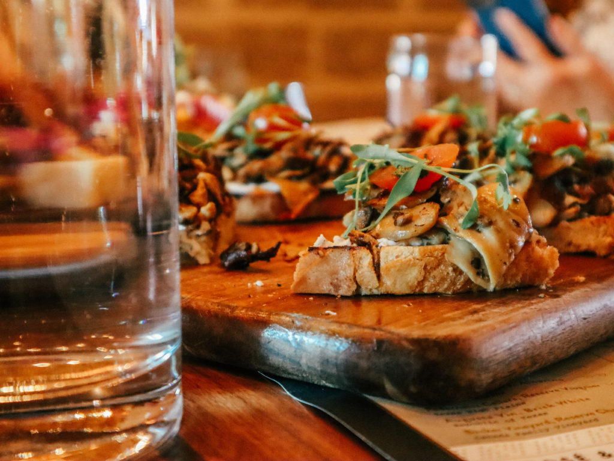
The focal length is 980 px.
The object referred to as the crusty bread crust near <411, 270> is roughly 92mm long.
The straight-line distance between the melted cheese near <484, 235> and the red tomato near <427, 181> is 32mm.
The distance between the lens and the green herb garnish near <409, 180> is 349mm.
The melted cheese is roughly 29mm across.
Of the green herb garnish near <409, 180> and the red tomato near <427, 181>, the bigger one in real life is the green herb garnish.
In real life, the sliced mushroom near <408, 222> is about 25mm long.
